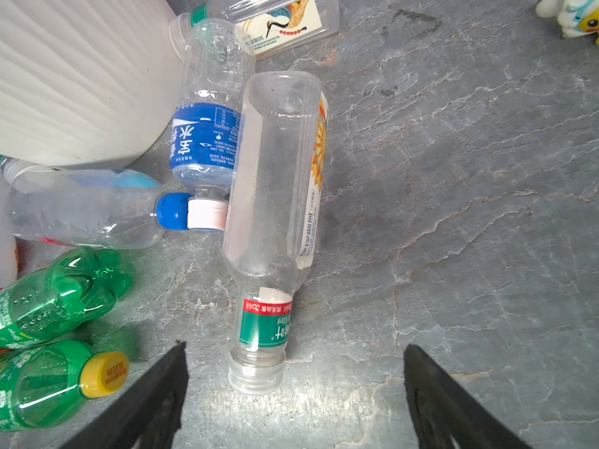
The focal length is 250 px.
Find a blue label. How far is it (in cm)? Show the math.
Location: (204, 139)
Edges: (203, 164), (207, 103)
Span in pixels = sqrt((207 - 203)^2 + (164 - 103)^2) = 61 px
Physical span ≈ 4.5 cm
Distance = focal length * physical span / span in pixels = 250 * 4.5 / 61 = 18.4 cm
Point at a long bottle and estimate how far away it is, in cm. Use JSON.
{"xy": [269, 237], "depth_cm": 16.2}
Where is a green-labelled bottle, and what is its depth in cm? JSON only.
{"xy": [27, 388], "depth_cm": 19.6}
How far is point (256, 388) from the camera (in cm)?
16.6
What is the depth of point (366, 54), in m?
0.232
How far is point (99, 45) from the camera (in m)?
0.191
